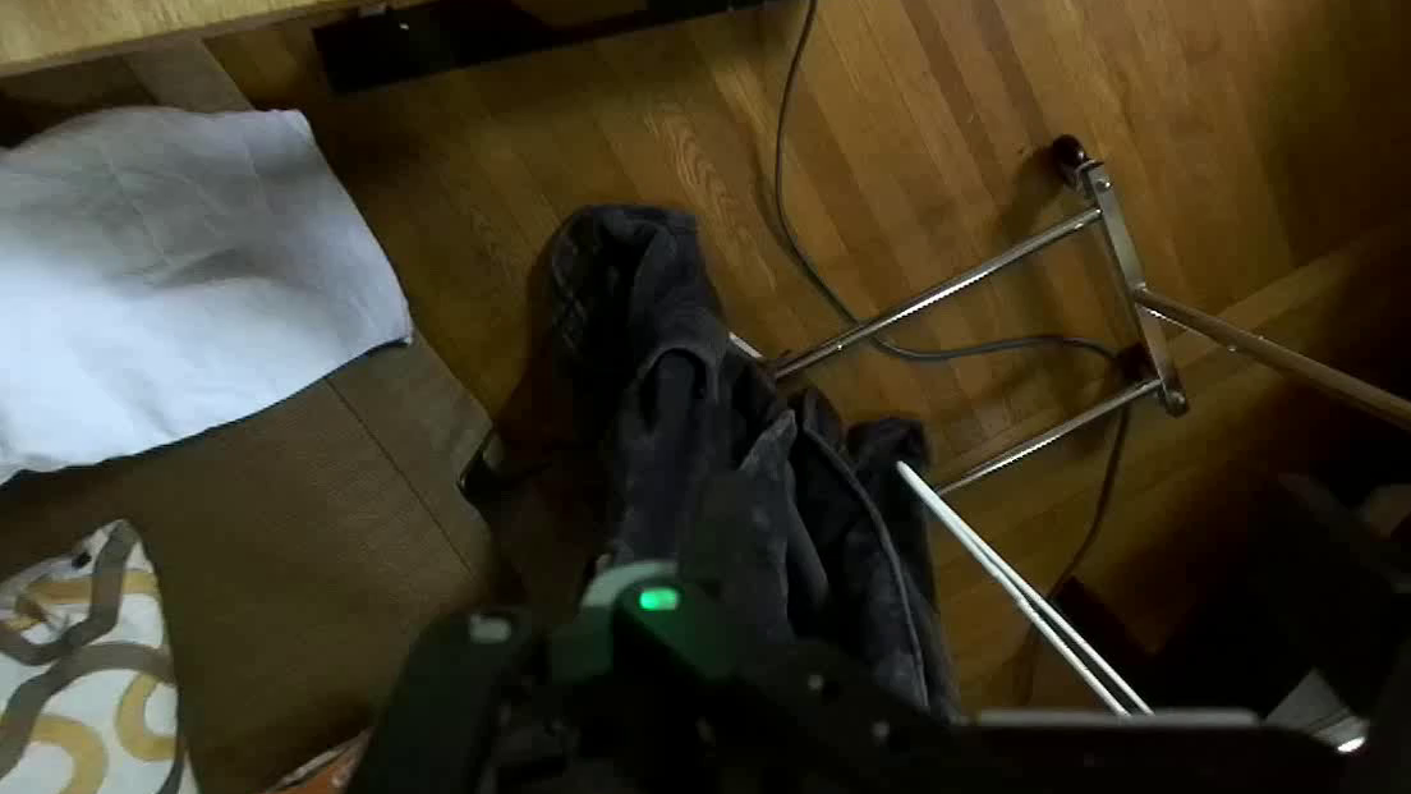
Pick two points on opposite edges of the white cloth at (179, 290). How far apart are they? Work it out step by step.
True size ~ 26.5 cm
Edge pixels: (137, 109), (211, 426)
Apparent size = sqrt((211 - 137)**2 + (426 - 109)**2) = 326 px
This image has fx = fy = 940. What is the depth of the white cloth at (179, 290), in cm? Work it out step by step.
Depth = focal length * true size / apparent size = 940 * 26.5 / 326 = 76.4 cm
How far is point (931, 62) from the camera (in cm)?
122.0
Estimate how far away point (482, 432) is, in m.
1.178
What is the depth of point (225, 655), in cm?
82.3
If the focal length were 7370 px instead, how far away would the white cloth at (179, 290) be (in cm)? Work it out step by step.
Depth = focal length * true size / apparent size = 7370 * 26.5 / 326 = 599.1 cm
